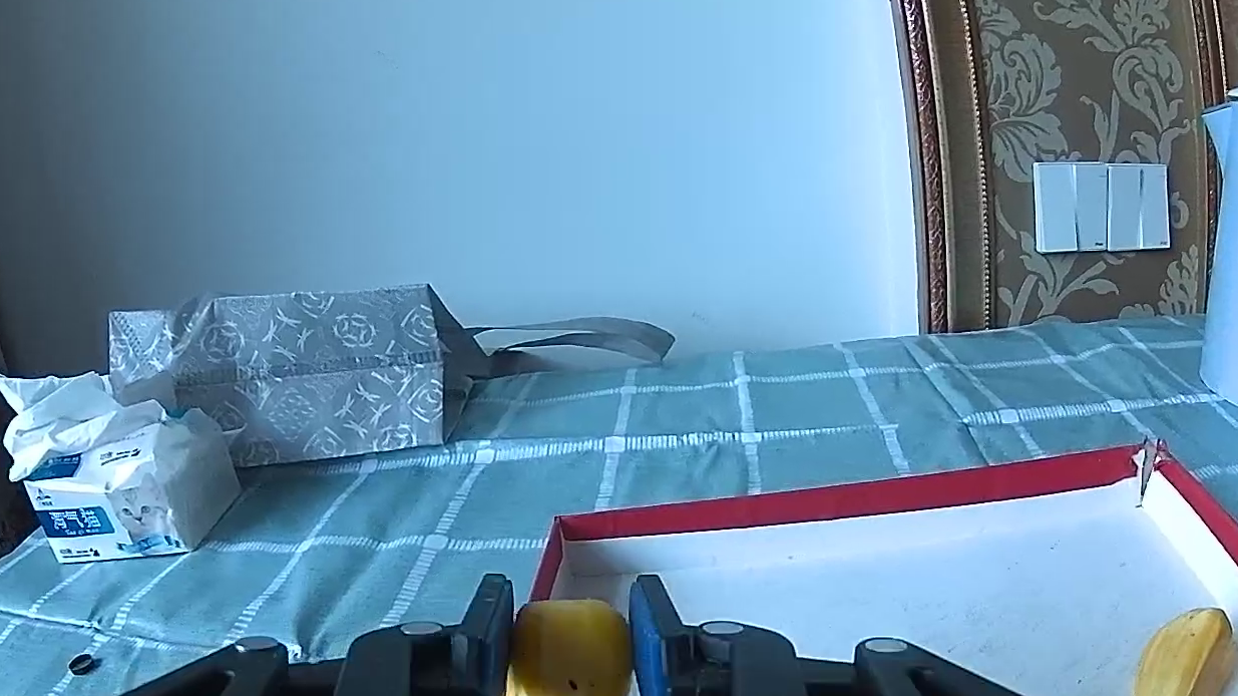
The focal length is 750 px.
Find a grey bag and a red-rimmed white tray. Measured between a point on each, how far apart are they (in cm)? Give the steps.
Grey bag: pixel (303, 376), depth ~ 53.7 cm
Red-rimmed white tray: pixel (1038, 576), depth ~ 28.9 cm
Offset across the image ~ 42.6 cm
Depth offset = 53.7 - 28.9 = 24.8 cm
Straight-line distance = sqrt(offset across the image**2 + depth offset**2) = sqrt(42.6**2 + 24.8**2) = 49.3 cm
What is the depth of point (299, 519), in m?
0.475
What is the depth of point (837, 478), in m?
0.414
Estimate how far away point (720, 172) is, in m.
0.712
